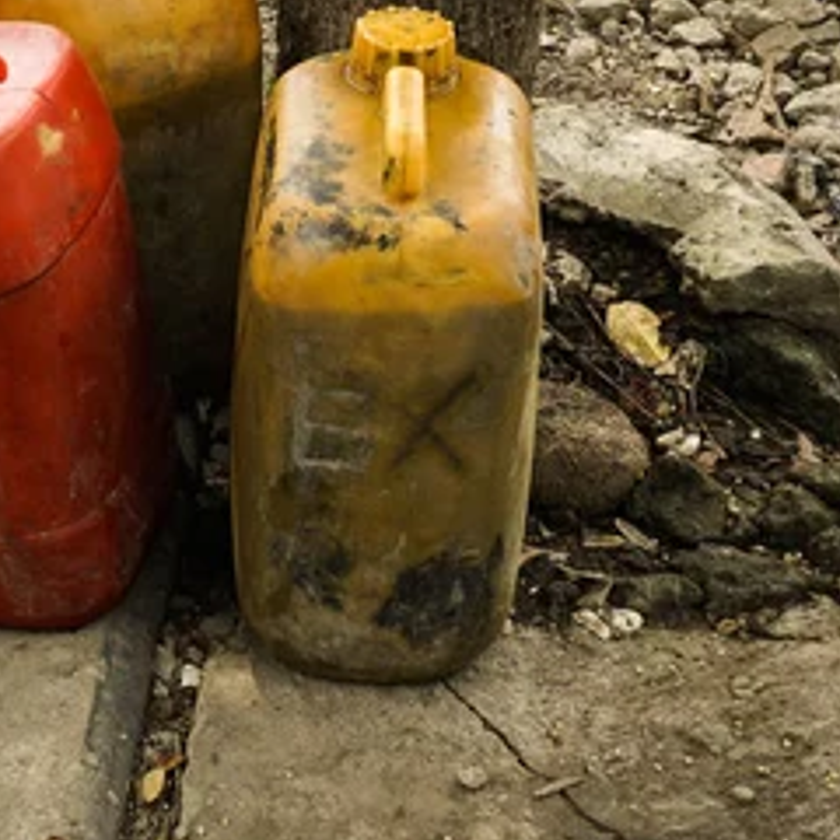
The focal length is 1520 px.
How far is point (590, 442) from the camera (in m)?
2.32
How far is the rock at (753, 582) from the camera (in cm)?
220.9
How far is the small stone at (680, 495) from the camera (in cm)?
232.0
